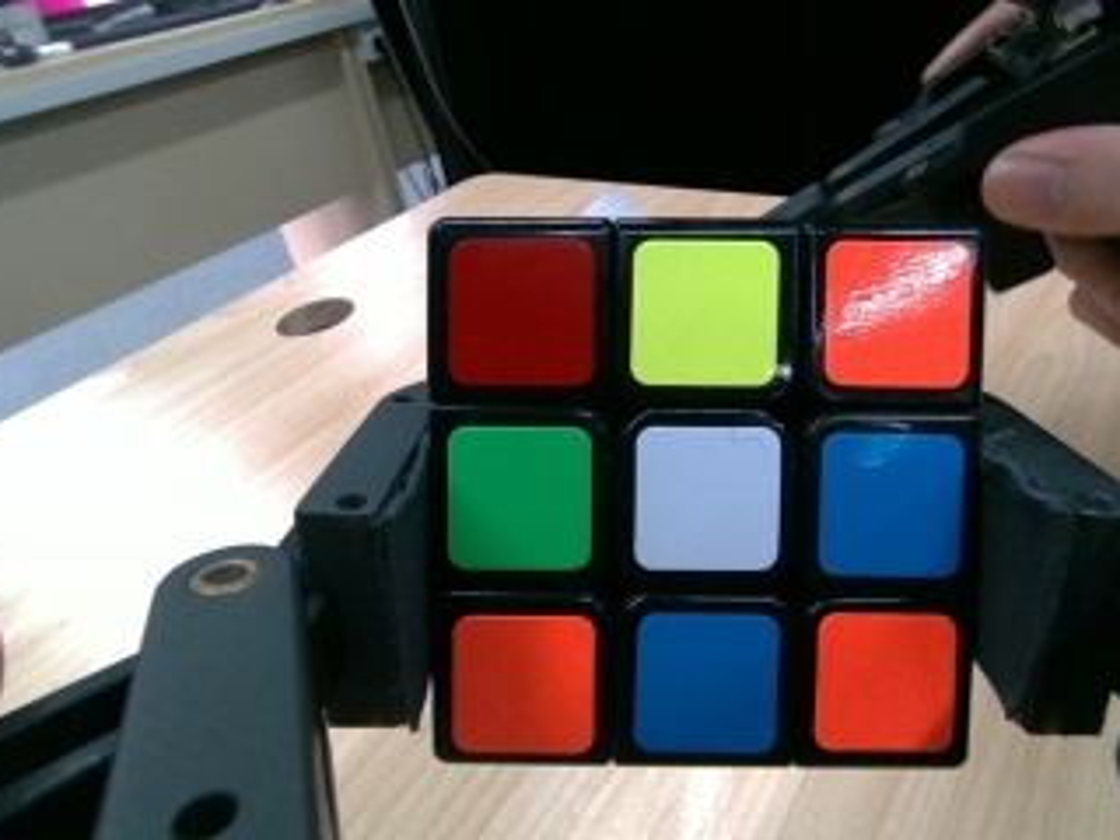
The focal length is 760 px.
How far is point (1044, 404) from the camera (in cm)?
30.3
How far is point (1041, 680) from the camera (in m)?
0.07
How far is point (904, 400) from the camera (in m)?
0.08
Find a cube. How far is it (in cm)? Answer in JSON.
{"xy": [705, 491], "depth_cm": 8.1}
